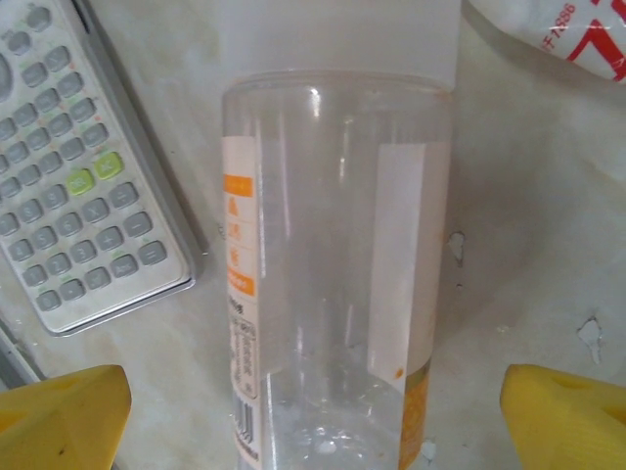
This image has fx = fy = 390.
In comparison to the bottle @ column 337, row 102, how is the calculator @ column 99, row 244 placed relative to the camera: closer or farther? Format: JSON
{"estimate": "farther"}

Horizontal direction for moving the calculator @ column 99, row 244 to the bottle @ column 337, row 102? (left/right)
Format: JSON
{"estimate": "right"}

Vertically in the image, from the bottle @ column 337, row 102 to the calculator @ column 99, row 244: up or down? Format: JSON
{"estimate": "down"}

